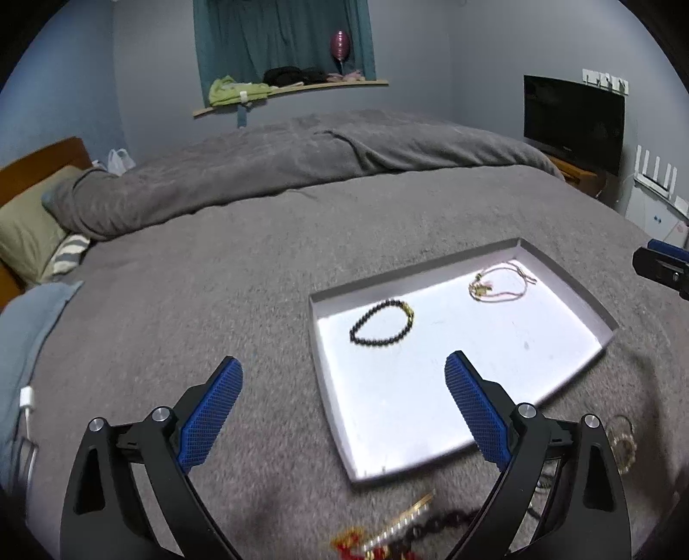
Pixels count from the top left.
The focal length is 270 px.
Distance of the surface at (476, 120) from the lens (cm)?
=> 179.5
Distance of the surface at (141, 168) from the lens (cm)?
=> 86.4
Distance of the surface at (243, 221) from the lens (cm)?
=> 52.1
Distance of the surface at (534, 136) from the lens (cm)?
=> 113.7
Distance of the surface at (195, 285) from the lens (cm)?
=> 36.4
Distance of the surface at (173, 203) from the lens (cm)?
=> 60.3
